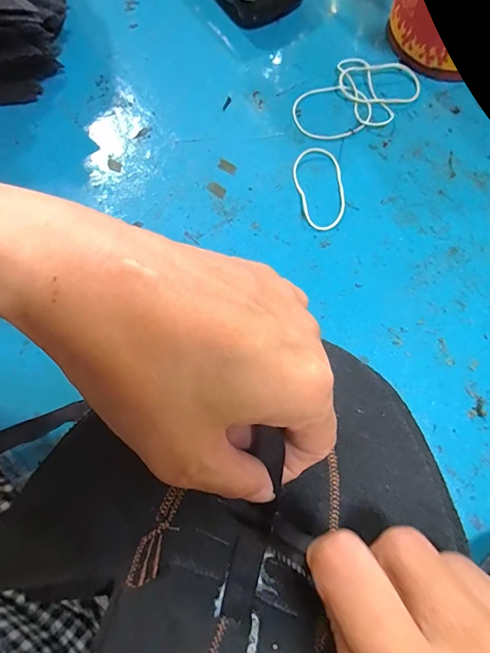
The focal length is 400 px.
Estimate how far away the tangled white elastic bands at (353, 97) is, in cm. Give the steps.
Edge pixels: (310, 139), (401, 63)
Real span ≈ 9.3 cm
Span in the image = √((401 - 310)² + (139 - 63)²) = 119 px
Distance from the camera = focal length × real span / span in the image = 400 × 9.3 / 119 = 31.3 cm
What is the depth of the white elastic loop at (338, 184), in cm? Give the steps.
Edge pixels: (308, 148), (329, 231)
Real span ≈ 6.3 cm
Span in the image = √((329 - 308)² + (231 - 148)²) = 86 px
Distance from the camera = focal length × real span / span in the image = 400 × 6.3 / 86 = 29.3 cm
